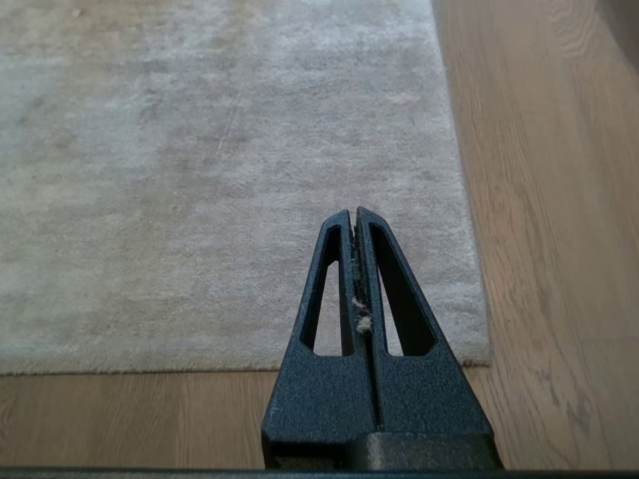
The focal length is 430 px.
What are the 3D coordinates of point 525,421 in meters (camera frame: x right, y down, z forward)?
(0.307, 0.272, 0.641)

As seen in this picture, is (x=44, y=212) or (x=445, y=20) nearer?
(x=44, y=212)

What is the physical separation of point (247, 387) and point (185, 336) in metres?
0.132

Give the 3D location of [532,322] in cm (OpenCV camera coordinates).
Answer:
(34.8, 13.5, 70.5)

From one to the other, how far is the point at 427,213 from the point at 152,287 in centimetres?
49.9

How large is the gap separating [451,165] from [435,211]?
109mm

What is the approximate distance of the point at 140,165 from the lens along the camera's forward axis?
2.754 feet

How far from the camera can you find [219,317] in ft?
2.328

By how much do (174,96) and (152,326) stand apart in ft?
1.608

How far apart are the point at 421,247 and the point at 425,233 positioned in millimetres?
29

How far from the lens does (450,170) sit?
82.7 centimetres

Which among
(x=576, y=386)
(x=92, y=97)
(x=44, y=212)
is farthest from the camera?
(x=92, y=97)

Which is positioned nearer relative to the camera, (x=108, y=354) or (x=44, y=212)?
(x=108, y=354)

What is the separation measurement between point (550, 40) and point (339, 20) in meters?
0.482

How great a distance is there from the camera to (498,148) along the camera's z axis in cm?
85.7

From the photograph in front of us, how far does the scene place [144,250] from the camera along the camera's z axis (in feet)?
2.507

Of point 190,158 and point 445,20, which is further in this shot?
point 445,20

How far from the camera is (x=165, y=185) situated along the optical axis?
32.27 inches

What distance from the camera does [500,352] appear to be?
68.5 cm

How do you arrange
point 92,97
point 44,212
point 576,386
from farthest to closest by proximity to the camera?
point 92,97, point 44,212, point 576,386

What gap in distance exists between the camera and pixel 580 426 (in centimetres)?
63.7

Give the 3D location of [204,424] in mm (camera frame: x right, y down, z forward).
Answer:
(-174, 280, 649)

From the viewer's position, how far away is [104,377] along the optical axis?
0.685 m
